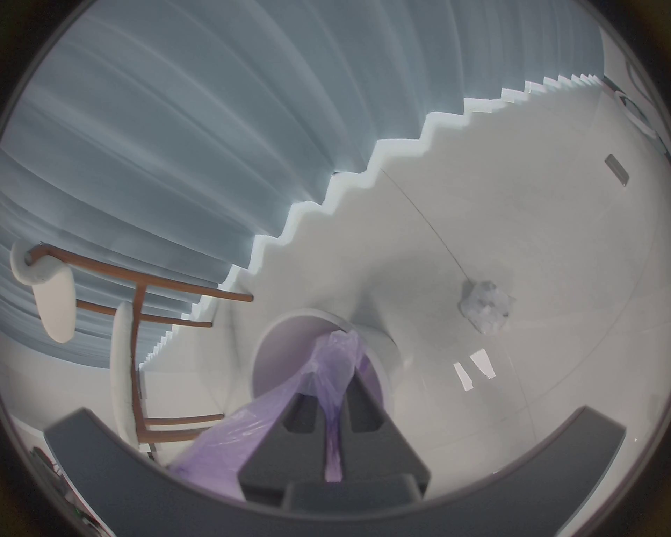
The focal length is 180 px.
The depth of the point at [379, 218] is 47.5 cm.
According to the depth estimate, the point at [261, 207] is 52.5 cm from the camera.
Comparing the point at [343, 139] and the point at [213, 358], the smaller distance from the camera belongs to the point at [343, 139].
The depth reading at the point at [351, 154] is 45.2 cm.
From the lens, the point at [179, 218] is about 42.2 cm away.
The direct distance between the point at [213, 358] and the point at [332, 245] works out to 75.1 cm.
